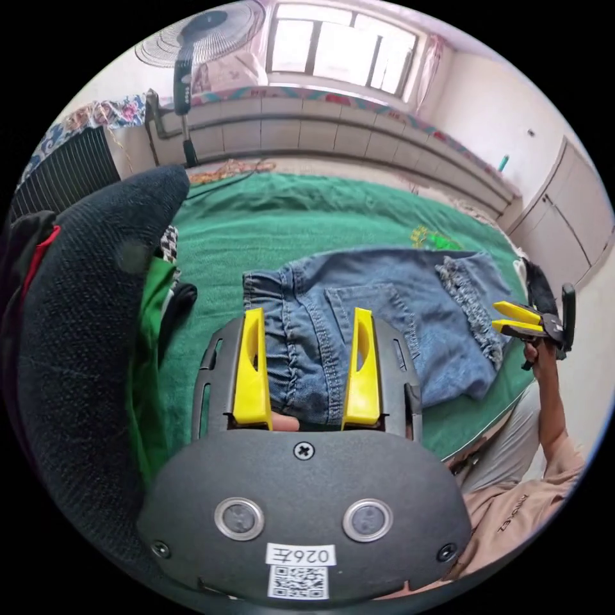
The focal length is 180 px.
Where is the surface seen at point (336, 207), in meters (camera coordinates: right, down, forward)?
(0.096, -0.374, 0.569)

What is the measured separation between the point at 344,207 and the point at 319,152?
113.6 cm

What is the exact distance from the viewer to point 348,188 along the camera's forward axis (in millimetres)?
615

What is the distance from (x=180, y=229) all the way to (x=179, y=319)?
13.36 inches

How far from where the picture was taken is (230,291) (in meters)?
0.374

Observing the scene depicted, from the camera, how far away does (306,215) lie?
0.532 metres

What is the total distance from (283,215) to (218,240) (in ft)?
0.714

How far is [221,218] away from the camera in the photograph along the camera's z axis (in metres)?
0.488

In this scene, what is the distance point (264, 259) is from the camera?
42.2 centimetres

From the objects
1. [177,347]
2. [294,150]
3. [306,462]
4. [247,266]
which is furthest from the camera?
[294,150]

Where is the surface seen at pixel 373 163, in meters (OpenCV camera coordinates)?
(0.599, -1.400, 1.272)

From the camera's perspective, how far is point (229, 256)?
418 millimetres

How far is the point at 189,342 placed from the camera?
314 millimetres

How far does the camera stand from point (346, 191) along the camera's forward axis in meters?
0.604

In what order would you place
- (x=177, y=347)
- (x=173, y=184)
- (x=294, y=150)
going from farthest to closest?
(x=294, y=150) > (x=177, y=347) > (x=173, y=184)

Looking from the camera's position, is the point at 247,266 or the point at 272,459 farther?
the point at 247,266

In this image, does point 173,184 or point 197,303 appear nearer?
point 173,184

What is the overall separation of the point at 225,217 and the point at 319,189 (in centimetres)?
36.0

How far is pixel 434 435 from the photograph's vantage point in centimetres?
27.3

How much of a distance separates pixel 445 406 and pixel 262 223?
0.674 metres

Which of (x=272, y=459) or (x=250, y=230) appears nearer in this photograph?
(x=272, y=459)

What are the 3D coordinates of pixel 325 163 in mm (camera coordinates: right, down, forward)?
(88, -816, 778)

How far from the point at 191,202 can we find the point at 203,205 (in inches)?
2.32
